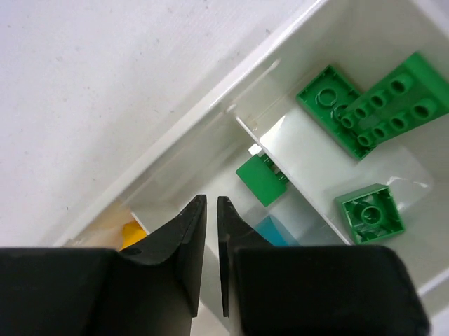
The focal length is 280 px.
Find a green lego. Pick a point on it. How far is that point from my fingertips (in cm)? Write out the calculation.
Where the fingertips would meet: pixel (215, 201), depth: about 14.9 cm
Green lego: pixel (368, 210), depth: about 18.8 cm
Forward = object depth - fingertip depth = 18.8 - 14.9 = 3.9 cm
Right of the fingertips: about 10.4 cm
Down from the fingertips: about 1.0 cm
Straight-line distance = sqrt(forward^2 + right^2 + down^2) = sqrt(3.9^2 + 10.4^2 + 1.0^2) = 11.2 cm
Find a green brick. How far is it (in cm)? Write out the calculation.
Pixel: (410, 97)
Opposite edges: (378, 82), (415, 128)
Size in the image = sqrt((415 - 378)^2 + (128 - 82)^2) = 59 px
True size: about 3.0 cm
Distance = focal length * true size / size in the image = 280 * 3.0 / 59 = 14.2 cm
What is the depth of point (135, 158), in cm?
24.1
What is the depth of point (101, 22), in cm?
24.3
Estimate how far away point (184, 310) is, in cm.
8.4
